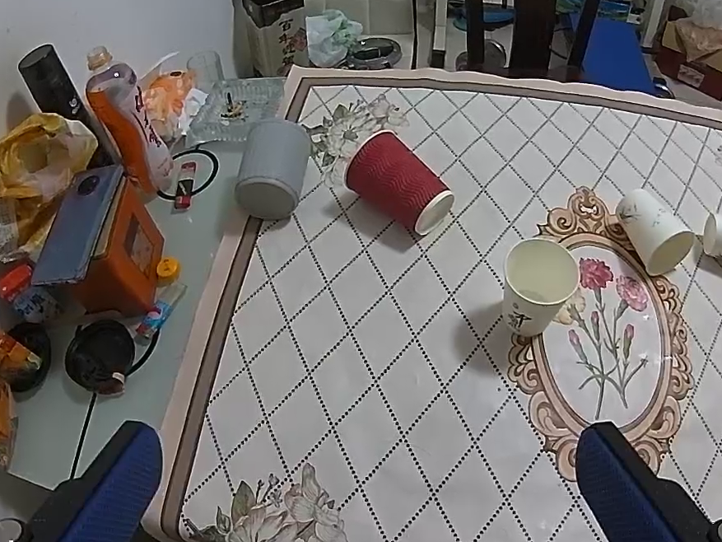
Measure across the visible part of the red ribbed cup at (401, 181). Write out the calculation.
Actual span ≈ 7.2 cm
Edge pixels: (377, 207), (421, 161)
Span in pixels = √((421 - 377)² + (207 - 161)²) = 64 px
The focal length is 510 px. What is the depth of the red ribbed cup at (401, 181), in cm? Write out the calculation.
Distance from the camera = focal length × actual span / span in pixels = 510 × 7.2 / 64 = 57.4 cm
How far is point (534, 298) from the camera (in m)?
0.449
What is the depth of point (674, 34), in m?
1.768
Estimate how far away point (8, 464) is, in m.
0.454
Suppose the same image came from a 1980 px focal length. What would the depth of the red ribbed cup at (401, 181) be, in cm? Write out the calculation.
Distance from the camera = focal length × actual span / span in pixels = 1980 × 7.2 / 64 = 222.8 cm
